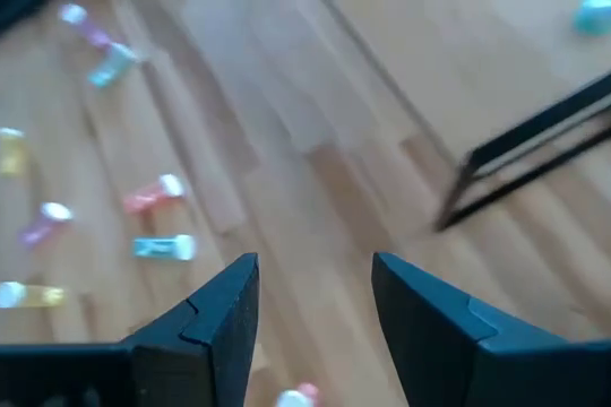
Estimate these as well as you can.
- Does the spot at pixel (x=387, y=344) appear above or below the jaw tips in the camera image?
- Below.
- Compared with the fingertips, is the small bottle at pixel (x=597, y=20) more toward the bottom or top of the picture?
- Top.
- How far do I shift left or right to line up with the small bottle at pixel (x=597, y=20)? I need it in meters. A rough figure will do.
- Right by 0.17 m.
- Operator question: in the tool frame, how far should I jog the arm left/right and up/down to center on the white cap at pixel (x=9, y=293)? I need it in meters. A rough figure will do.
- Left by 0.30 m and down by 0.16 m.
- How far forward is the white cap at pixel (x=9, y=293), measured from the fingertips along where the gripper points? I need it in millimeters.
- About 222 mm.
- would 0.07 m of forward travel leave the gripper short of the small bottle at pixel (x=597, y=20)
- Yes.
